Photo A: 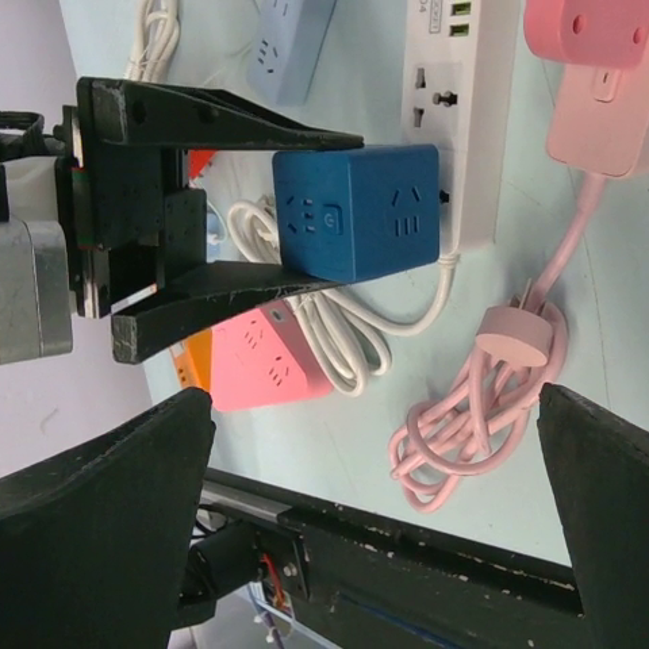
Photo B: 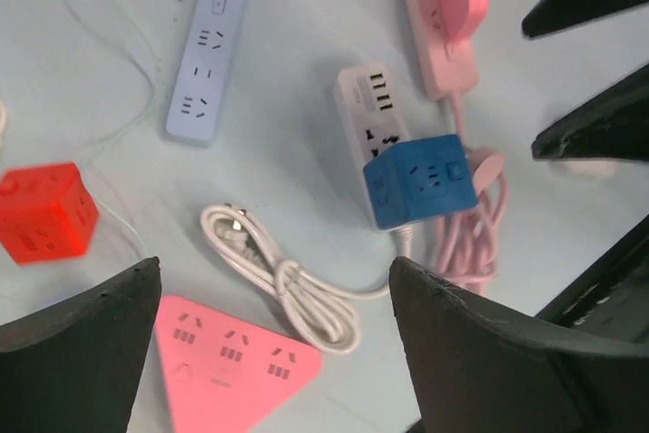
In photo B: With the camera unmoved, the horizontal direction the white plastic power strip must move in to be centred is right.
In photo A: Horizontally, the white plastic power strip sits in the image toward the right.
